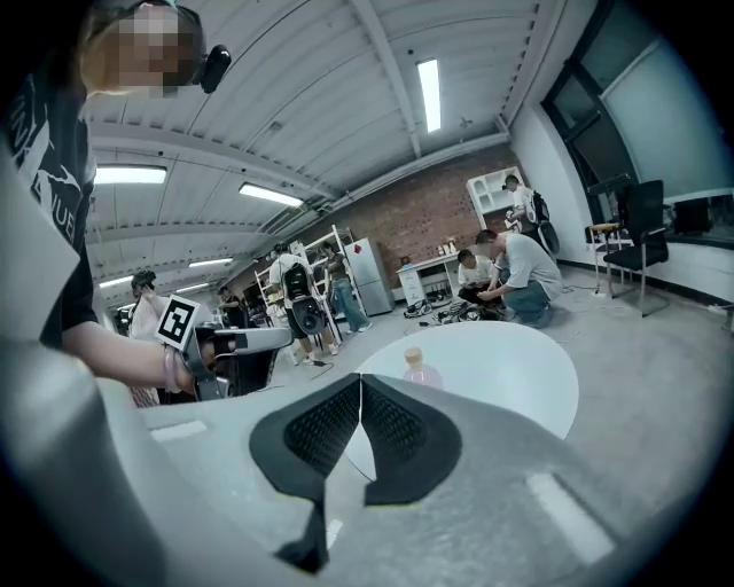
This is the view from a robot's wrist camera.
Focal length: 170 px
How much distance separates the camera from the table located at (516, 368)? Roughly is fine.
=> About 25 centimeters
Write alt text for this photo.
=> A fisheye view past a black gripper shows a round white table and people working in a room with a brick wall.
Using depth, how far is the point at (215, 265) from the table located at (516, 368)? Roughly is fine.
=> About 647 centimeters
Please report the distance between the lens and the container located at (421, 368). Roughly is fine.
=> About 28 centimeters
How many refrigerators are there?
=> Just one
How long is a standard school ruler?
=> About 30 centimetres
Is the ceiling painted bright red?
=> No, it's whitish
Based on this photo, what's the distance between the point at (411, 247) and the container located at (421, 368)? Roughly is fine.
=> About 343 centimeters
